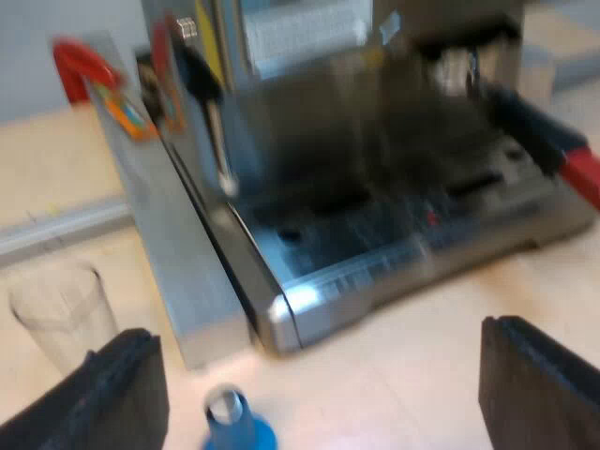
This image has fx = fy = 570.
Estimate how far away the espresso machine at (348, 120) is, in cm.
47.1
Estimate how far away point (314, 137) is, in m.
0.481
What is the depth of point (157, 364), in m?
0.115
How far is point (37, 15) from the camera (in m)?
0.933
